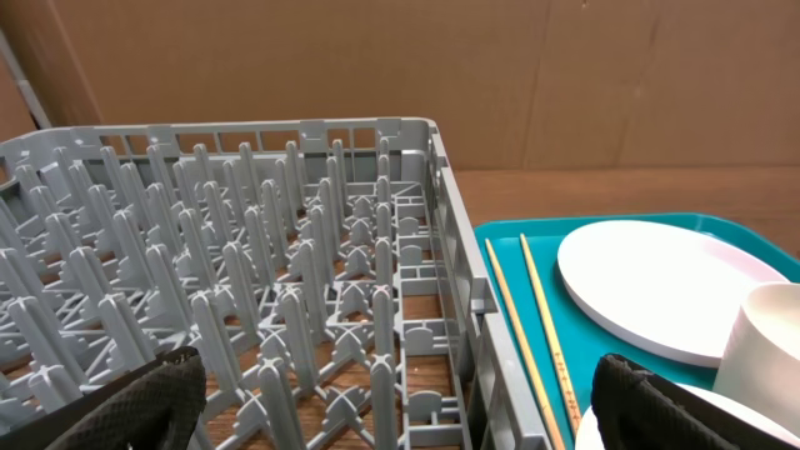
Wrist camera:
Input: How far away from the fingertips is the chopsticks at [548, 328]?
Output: 25.8 cm in a straight line.
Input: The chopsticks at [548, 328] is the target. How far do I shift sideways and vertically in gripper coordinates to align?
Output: It's 11.6 cm right and 14.1 cm down in the gripper's frame.
